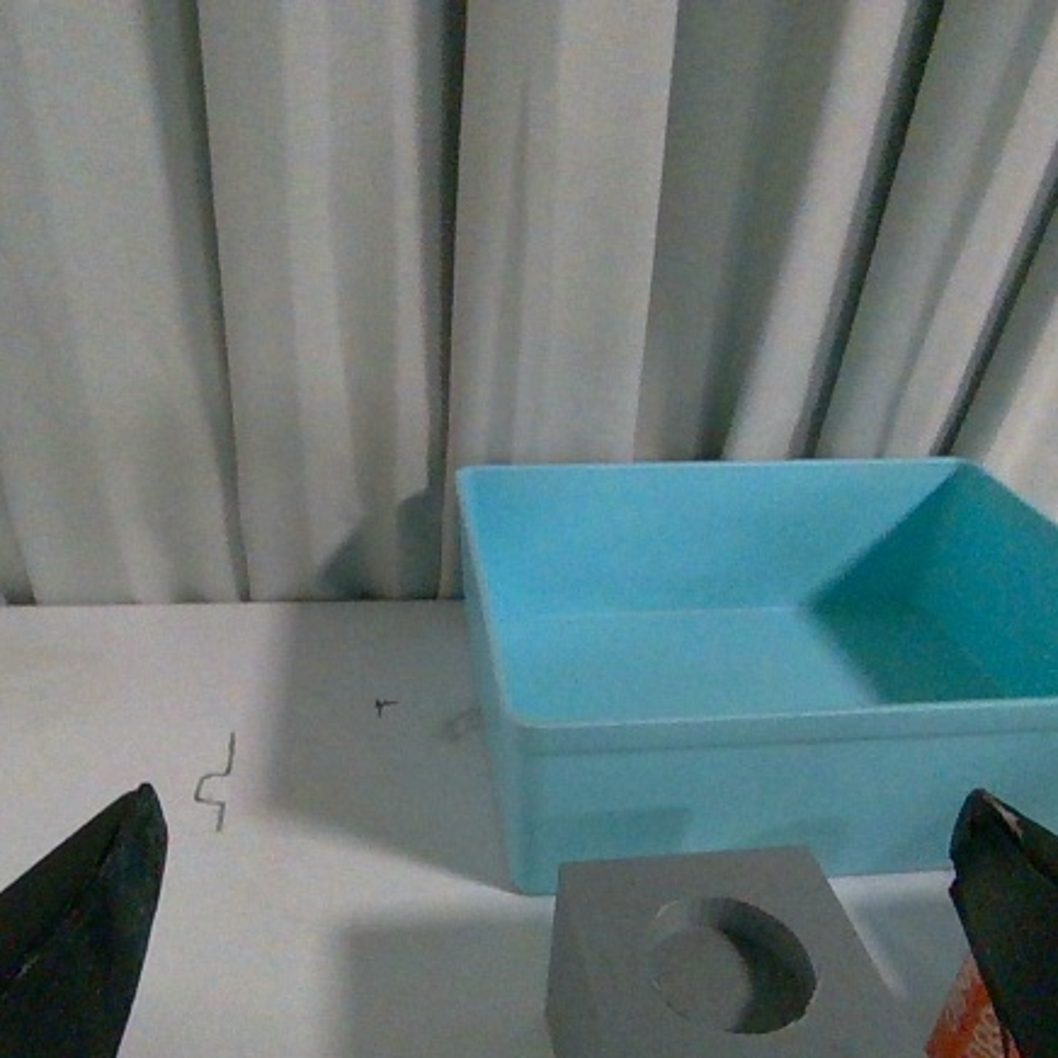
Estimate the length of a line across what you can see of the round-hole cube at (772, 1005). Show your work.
Actual span ≈ 11.8 cm
Opposite edges: (547, 1005), (901, 1005)
Span in the image = 901 − 547 = 354 px
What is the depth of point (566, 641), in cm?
58.5
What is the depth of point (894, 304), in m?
0.54
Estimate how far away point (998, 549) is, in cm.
53.8
